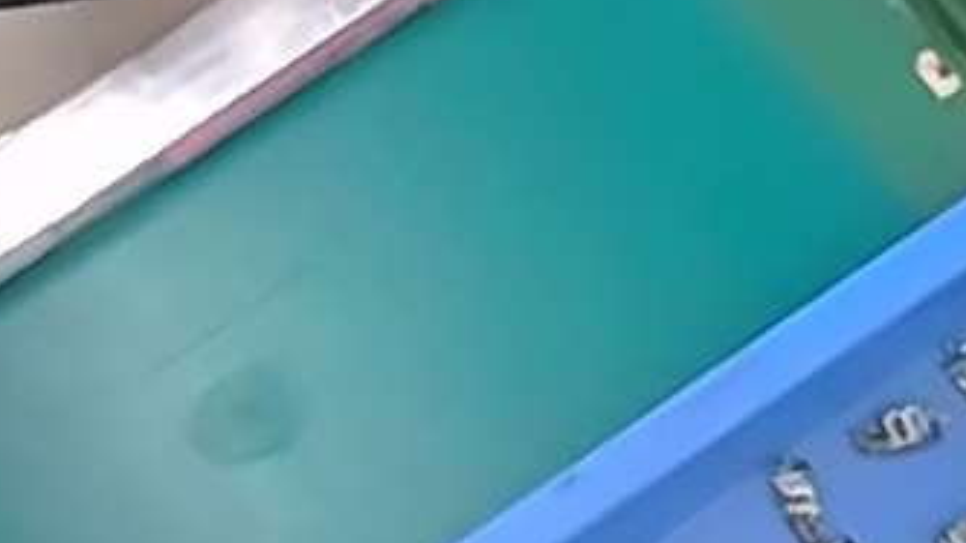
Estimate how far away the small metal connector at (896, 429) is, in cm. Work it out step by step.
Edges: (852, 444), (936, 416)
True size ~ 2.5 cm
Size in the image = sqrt((936 - 852)**2 + (444 - 416)**2) = 89 px
Focal length ~ 1710 px
Distance = focal length * true size / size in the image = 1710 * 2.5 / 89 = 48.0 cm
